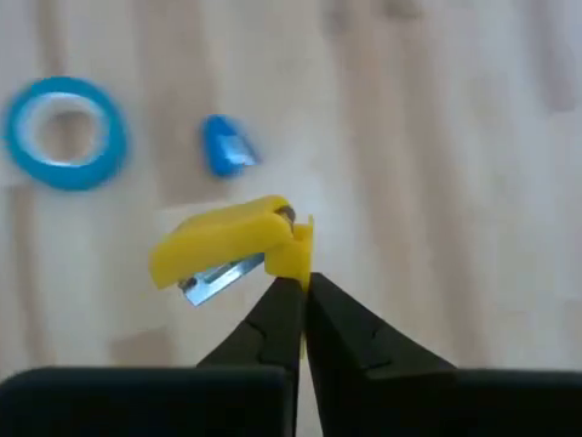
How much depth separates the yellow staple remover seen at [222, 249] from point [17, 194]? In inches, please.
Something like 4.8 in.
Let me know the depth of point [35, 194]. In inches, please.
I'd say 8.8 in.
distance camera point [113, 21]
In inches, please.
I'd say 9.6 in.
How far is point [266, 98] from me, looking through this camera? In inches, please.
Around 10.5 in.
